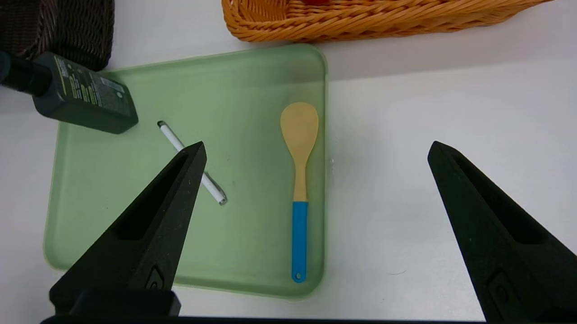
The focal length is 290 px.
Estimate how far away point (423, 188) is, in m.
0.279
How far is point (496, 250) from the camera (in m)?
0.081
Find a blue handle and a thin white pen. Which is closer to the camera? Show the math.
Blue handle: pixel (299, 205), depth ≈ 29.1 cm
Thin white pen: pixel (215, 194), depth ≈ 32.7 cm
Comparison: 29.1 < 32.7
Answer: blue handle
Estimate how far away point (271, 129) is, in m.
0.329
